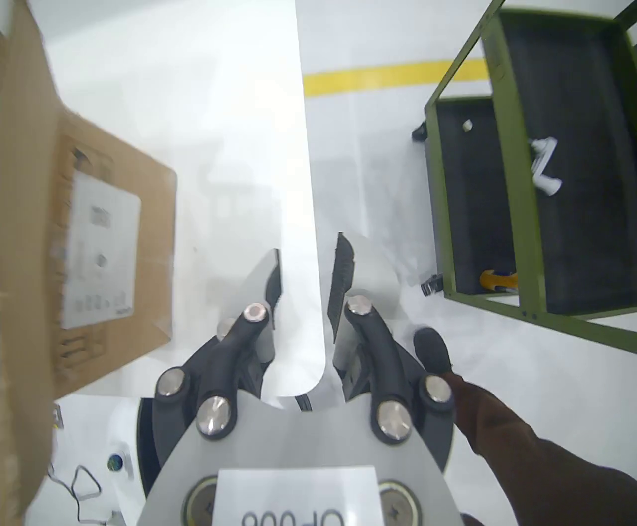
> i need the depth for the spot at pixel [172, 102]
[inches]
12.9 inches.
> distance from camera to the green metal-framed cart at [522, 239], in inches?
17.9 inches.
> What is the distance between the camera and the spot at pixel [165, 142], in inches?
13.0 inches.
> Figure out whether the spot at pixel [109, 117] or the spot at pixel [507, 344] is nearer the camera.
The spot at pixel [109, 117].
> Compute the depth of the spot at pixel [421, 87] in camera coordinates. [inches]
35.5 inches.
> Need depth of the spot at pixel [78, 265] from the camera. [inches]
7.5 inches.
